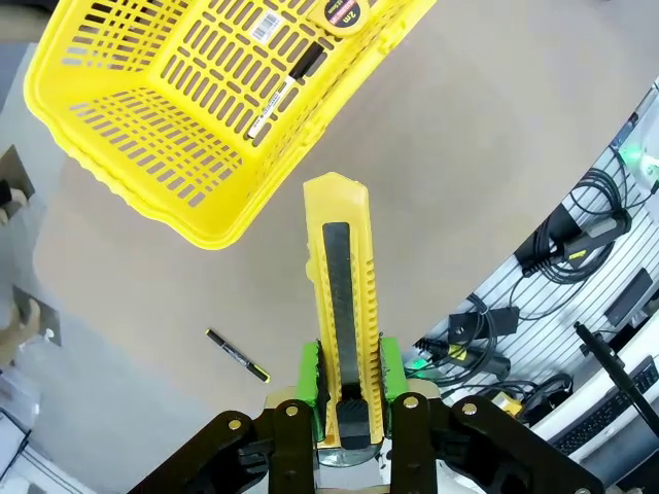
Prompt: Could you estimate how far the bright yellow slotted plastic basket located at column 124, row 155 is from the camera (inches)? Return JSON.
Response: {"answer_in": 11.3}

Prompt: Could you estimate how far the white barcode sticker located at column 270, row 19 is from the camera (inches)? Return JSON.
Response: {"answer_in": 14.7}

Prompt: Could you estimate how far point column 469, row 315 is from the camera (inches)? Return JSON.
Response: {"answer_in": 27.0}

